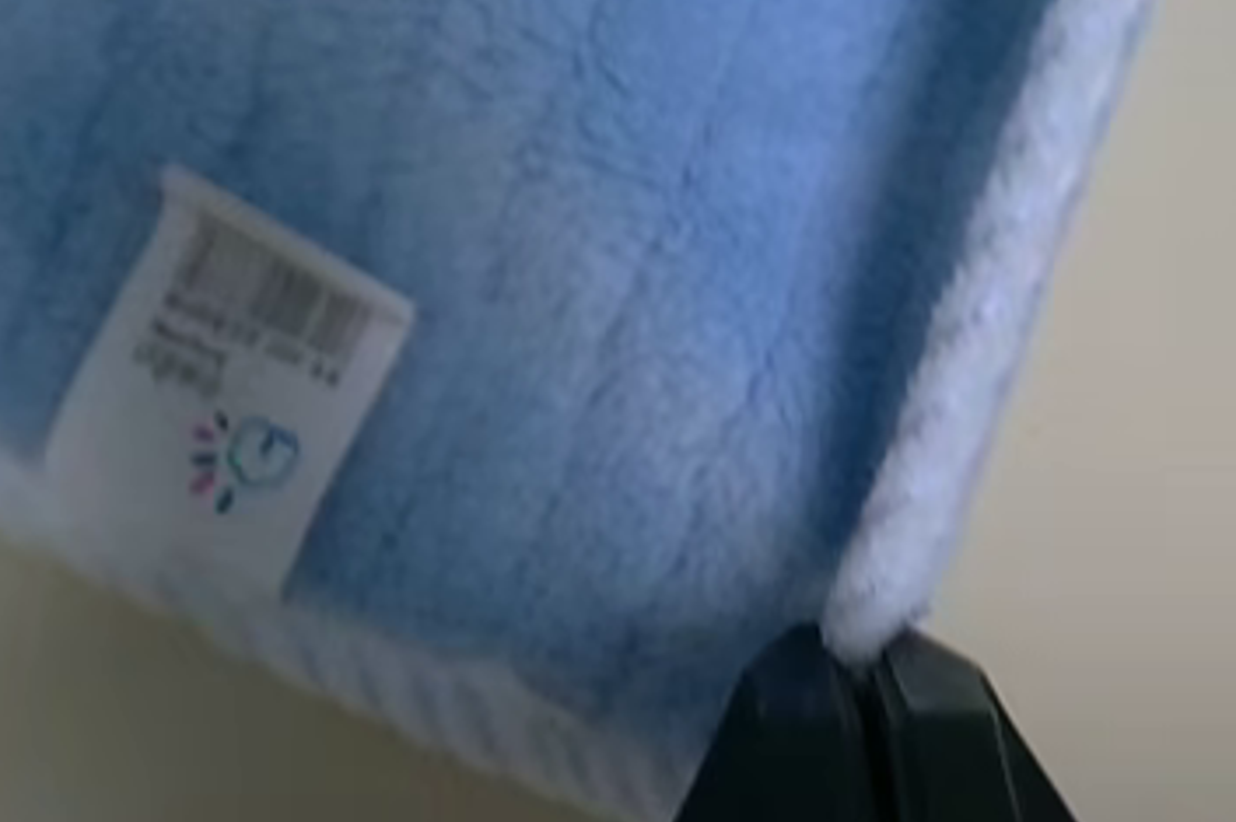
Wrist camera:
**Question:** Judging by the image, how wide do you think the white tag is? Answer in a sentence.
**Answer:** The real width of the white tag is roughly 0.9 inches.

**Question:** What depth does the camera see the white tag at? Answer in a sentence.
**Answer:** The white tag appears at a camera distance of 4.5 inches.

